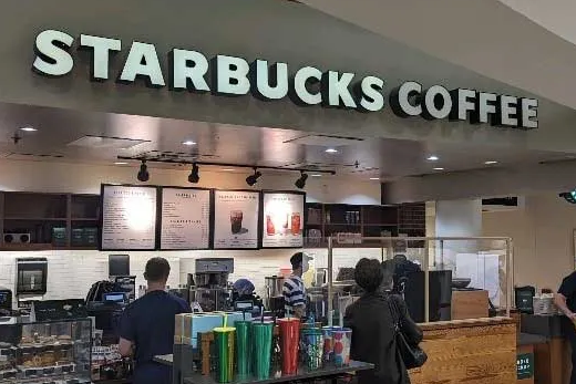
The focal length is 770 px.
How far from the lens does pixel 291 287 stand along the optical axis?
25.8 feet

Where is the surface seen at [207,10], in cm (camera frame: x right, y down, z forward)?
(-59, -135, 572)

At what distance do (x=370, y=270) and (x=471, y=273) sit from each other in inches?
119

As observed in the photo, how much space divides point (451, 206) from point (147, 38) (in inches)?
273

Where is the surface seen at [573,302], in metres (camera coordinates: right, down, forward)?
(3.02, 1.18, 7.97)

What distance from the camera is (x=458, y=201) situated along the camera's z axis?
11268 millimetres

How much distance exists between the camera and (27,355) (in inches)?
199

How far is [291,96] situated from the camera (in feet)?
19.6

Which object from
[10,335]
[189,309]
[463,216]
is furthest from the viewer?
[463,216]

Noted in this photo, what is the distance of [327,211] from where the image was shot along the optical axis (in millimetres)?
11824

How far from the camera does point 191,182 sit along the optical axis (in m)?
9.68

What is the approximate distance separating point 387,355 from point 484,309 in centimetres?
252

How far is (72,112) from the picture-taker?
5307 mm

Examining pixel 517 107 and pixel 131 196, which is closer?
pixel 517 107

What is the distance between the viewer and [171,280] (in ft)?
33.7

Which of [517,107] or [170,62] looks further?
[517,107]

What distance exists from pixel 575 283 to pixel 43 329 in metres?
5.42

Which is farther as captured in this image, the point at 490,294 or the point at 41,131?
the point at 490,294

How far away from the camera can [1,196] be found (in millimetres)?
9177

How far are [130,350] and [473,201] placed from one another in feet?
22.3

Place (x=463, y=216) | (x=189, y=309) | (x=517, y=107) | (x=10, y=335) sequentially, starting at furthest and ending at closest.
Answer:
1. (x=463, y=216)
2. (x=517, y=107)
3. (x=189, y=309)
4. (x=10, y=335)

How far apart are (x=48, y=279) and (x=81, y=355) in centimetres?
446

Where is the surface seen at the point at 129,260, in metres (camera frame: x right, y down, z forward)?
(-1.98, 0.86, 9.91)
